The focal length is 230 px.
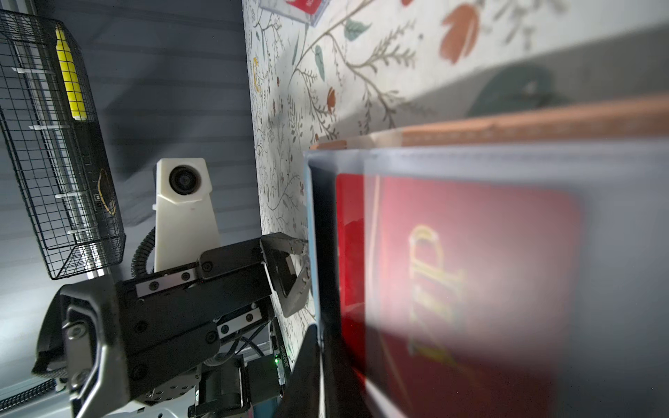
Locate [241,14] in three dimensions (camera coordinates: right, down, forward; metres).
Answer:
(-0.180, -0.399, 0.529)

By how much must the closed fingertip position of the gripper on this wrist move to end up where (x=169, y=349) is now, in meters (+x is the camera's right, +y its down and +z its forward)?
(-0.096, 0.036, 0.055)

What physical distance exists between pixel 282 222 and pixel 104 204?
33.4 centimetres

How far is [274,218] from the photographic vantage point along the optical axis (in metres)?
0.377

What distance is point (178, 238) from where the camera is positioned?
18.7cm

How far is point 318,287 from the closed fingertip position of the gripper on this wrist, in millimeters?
18

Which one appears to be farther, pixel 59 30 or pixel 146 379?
pixel 59 30

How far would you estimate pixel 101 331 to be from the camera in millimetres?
85

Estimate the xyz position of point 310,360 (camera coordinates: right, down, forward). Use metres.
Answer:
(-0.004, 0.046, 0.074)

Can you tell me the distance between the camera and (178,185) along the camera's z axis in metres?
0.180

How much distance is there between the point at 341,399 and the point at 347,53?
120mm

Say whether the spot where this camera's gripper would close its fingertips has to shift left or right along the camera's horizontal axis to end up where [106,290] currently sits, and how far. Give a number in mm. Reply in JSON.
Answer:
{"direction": "left", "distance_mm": 97}

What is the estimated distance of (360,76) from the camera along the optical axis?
9.8cm

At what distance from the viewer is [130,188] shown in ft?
1.760

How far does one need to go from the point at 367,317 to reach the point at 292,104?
0.174 metres

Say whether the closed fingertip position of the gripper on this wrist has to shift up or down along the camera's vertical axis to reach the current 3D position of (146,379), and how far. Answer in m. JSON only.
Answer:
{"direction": "down", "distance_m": 0.046}

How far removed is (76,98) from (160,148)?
0.605ft

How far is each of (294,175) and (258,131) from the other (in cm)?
27.0

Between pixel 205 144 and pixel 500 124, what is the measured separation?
2.029 feet

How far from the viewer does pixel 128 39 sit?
473 mm

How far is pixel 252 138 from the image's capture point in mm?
598

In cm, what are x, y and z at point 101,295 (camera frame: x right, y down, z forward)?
(-9.6, 3.7, 10.2)

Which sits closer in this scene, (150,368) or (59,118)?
(150,368)

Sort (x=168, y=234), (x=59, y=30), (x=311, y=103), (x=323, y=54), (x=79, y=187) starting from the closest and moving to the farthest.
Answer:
1. (x=323, y=54)
2. (x=311, y=103)
3. (x=168, y=234)
4. (x=59, y=30)
5. (x=79, y=187)

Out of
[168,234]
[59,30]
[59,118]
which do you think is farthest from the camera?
[59,118]

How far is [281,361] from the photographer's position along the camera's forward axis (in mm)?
416
